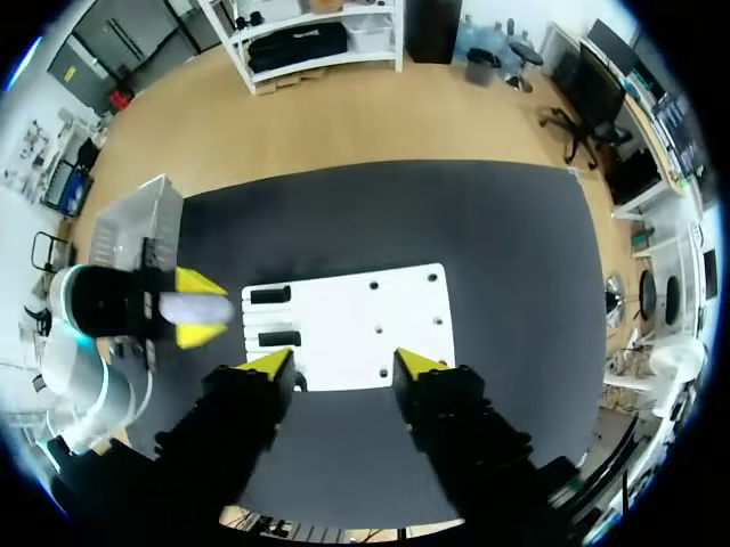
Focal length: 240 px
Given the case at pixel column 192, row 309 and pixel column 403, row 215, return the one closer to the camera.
Depth-wise, of the case at pixel column 192, row 309 and pixel column 403, row 215, the nearer is the case at pixel column 192, row 309.
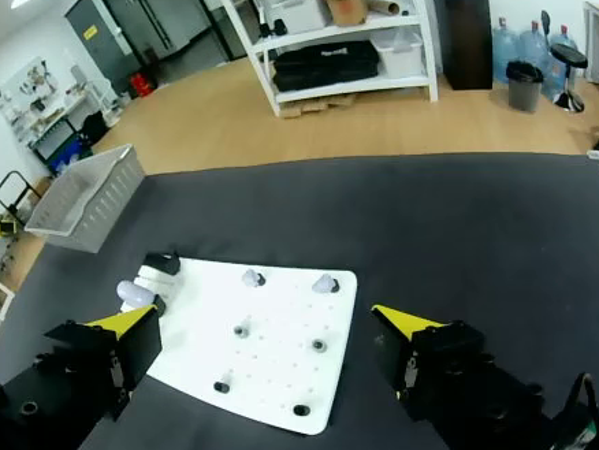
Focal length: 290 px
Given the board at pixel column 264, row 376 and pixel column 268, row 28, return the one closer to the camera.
Depth-wise, of the board at pixel column 264, row 376 and pixel column 268, row 28, the nearer is the board at pixel column 264, row 376.
